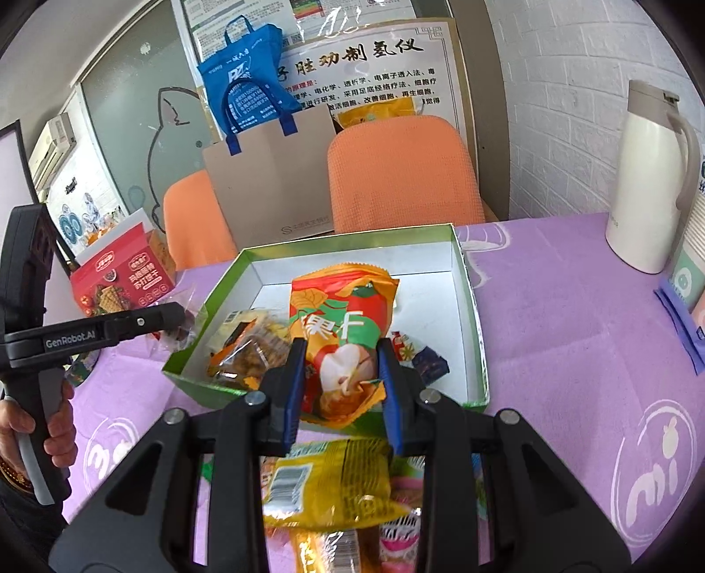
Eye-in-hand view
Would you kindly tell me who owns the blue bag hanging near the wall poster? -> I'm afraid the photo doesn't show who owns the blue bag.
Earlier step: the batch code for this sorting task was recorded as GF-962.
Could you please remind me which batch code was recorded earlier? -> It was GF-962.
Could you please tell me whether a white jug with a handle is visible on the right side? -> Yes, it is.
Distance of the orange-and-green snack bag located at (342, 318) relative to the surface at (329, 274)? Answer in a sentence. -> The surface at (329, 274) and the orange-and-green snack bag located at (342, 318) sit about 32 mm from each other.
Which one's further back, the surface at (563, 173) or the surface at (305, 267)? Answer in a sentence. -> Comparing how far the surface at (563, 173) and the surface at (305, 267) are from the camera, the farther is the surface at (563, 173).
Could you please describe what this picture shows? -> A gripper holds a colourful snack bag in front of an open green-and-white box on a purple-covered table, with more packets around, orange chairs behind and a hand holding another device at the left.
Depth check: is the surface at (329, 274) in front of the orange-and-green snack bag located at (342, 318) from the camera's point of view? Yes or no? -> No.
